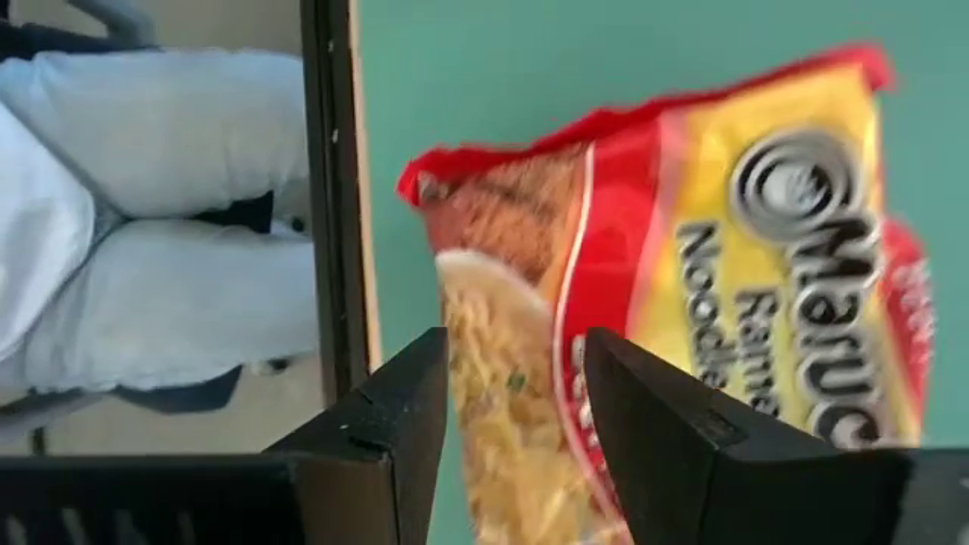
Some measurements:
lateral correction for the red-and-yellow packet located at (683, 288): right
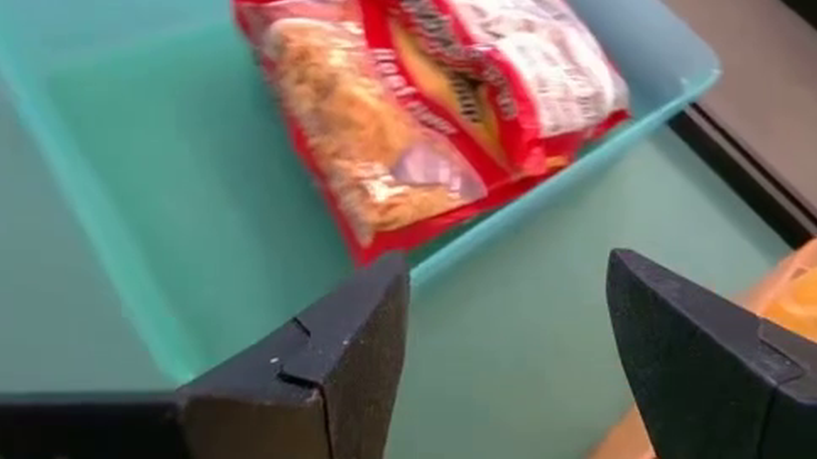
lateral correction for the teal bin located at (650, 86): right
